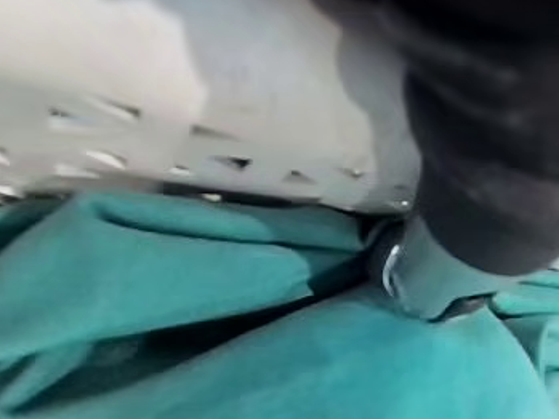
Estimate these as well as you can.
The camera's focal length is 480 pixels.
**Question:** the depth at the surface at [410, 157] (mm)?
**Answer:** 93

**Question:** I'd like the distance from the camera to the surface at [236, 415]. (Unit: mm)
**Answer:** 91

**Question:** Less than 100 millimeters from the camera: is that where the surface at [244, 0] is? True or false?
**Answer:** True.

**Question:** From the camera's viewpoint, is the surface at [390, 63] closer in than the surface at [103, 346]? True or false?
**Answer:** True.

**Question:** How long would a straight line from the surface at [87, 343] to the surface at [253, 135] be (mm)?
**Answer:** 53

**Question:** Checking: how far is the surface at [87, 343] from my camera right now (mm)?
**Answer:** 100

